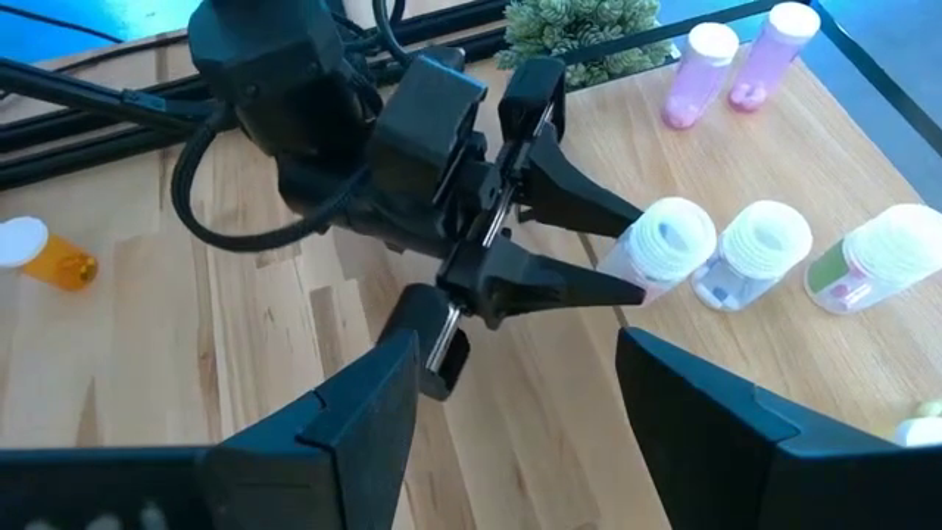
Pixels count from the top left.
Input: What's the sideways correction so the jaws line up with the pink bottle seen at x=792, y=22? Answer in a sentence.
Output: The arm's lateral step to align the jaws with the pink bottle seen at x=792, y=22 is 16.2 centimeters right.
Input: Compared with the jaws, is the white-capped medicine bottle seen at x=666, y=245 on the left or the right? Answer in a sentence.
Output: The lateral correction needed for the white-capped medicine bottle seen at x=666, y=245 is to the right.
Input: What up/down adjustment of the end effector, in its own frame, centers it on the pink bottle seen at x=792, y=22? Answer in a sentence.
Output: In the tool frame, the up-or-down offset from the tool line to the pink bottle seen at x=792, y=22 is 9.0 centimeters up.
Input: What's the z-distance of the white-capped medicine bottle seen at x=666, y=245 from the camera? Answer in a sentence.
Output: The camera's distance to the white-capped medicine bottle seen at x=666, y=245 comes out to 21.1 centimeters.
